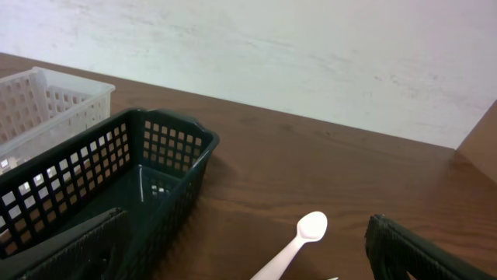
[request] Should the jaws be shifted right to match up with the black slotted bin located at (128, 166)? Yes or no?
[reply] No
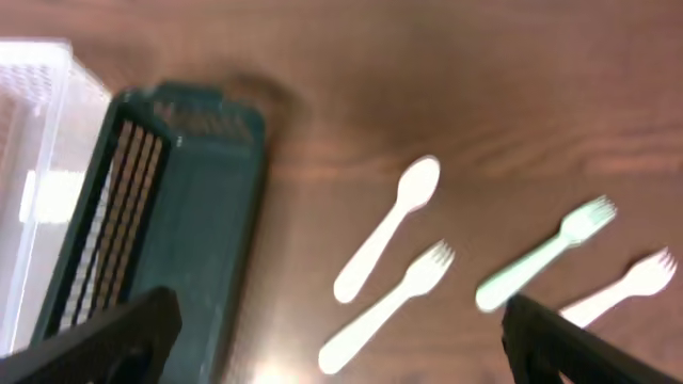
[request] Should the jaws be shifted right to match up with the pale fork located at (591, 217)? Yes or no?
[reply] Yes
